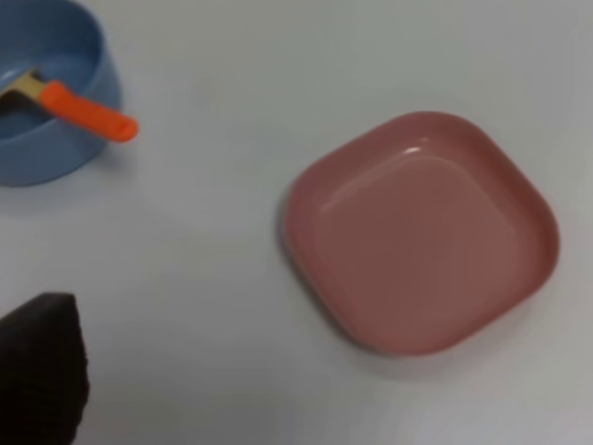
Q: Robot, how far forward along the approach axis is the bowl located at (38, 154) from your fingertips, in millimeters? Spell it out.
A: two hundred seventy-one millimetres
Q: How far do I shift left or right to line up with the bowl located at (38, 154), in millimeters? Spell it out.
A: left: one hundred eighty-three millimetres
